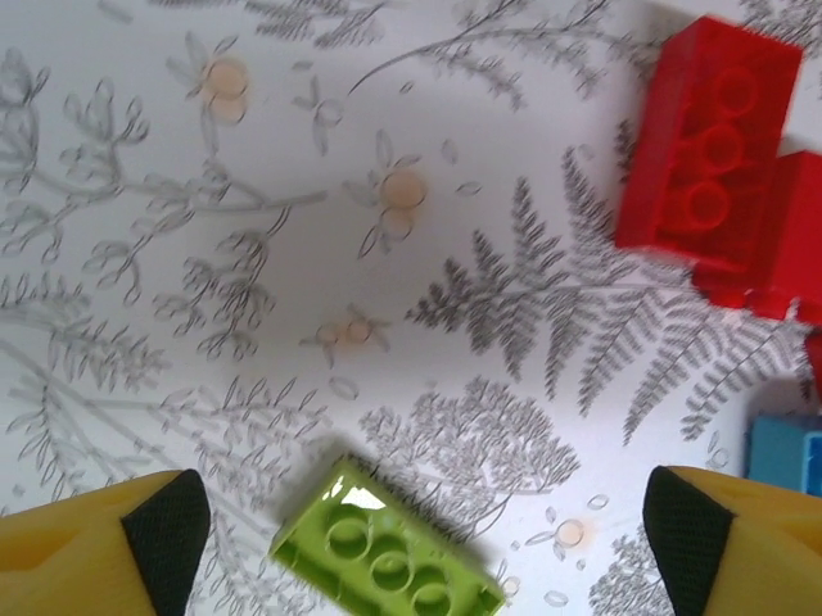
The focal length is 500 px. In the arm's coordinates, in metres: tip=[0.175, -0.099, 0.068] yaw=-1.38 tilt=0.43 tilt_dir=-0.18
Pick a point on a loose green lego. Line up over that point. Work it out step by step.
Loose green lego: pixel (385, 560)
Spot straight below the gripper: (391, 411)
Gap right in the image ~ -0.003 m
Gap up in the image ~ -0.043 m
Image right, in the arm's axes = (cos(yaw), sin(yaw)) = (cos(-1.38), sin(-1.38)) = (0.190, -0.982)
Image up, in the arm's axes = (-sin(yaw), cos(yaw)) = (0.982, 0.190)
Move = gap right * image right + gap up * image up = -0.003 * (0.190, -0.982) + (-0.043) * (0.982, 0.190) = (-0.043, -0.005) m
Goal = tip + move = (0.175, -0.099) + (-0.043, -0.005) = (0.132, -0.104) m
Distance to move = sqrt((-0.043)**2 + (-0.005)**2) = 0.043 m
Lined up already (within 0.02 m)? 0.043 >= 0.02, so no
